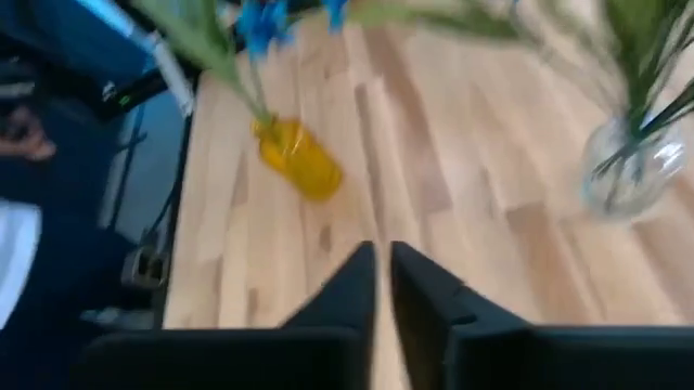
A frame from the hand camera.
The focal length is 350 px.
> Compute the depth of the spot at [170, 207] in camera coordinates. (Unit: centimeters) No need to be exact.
It's 56 cm away.
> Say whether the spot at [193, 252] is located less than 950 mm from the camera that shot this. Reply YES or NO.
YES
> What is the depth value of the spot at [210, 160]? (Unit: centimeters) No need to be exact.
The spot at [210, 160] sits about 58 cm away.
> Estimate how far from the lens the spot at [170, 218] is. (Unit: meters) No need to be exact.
Somewhere near 0.55 m.
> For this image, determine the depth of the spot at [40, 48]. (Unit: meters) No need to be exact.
Looks like 0.63 m.
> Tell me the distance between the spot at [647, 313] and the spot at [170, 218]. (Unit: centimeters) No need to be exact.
That's roughly 59 cm.
